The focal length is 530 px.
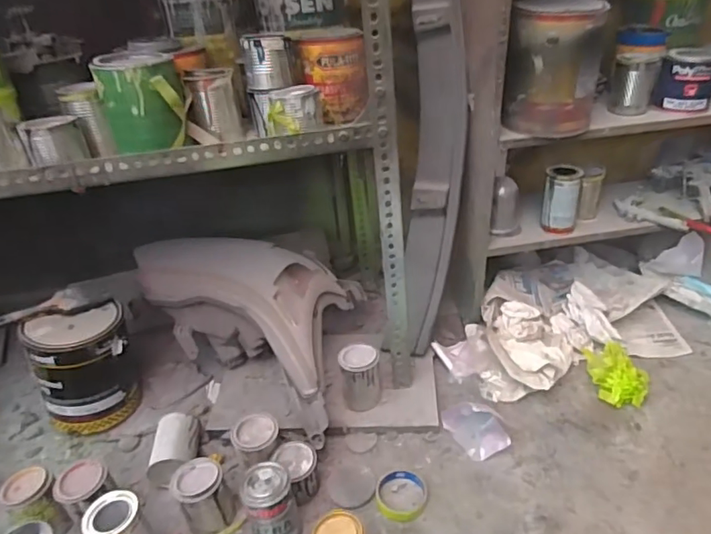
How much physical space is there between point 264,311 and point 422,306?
32.4 cm

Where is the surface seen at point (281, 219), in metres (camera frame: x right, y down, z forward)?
(-0.181, -0.117, 1.343)

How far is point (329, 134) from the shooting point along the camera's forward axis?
30.89 inches

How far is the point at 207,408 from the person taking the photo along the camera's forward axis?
106.9 centimetres

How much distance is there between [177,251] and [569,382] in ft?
2.859

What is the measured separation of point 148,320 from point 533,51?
937 millimetres

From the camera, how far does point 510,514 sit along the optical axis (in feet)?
2.702

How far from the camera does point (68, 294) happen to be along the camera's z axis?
1.044m

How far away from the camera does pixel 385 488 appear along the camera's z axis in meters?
0.878

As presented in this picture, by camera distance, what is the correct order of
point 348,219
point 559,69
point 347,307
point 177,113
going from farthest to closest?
1. point 348,219
2. point 347,307
3. point 559,69
4. point 177,113

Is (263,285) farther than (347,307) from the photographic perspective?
No

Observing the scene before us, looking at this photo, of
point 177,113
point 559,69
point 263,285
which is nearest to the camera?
point 177,113

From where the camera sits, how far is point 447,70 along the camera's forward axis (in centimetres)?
102.4

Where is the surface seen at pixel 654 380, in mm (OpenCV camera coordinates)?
(615, 232, 1048)

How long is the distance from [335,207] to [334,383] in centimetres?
49.5

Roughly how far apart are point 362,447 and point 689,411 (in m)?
0.632

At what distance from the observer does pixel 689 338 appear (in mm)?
1131

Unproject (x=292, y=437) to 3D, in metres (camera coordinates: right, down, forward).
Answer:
(-0.113, 0.311, 0.974)

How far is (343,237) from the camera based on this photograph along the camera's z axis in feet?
4.553

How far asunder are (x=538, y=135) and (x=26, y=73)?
83.3cm

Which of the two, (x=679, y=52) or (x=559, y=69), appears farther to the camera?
(x=679, y=52)

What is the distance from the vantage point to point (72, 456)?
1.013 m

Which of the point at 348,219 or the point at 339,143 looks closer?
the point at 339,143
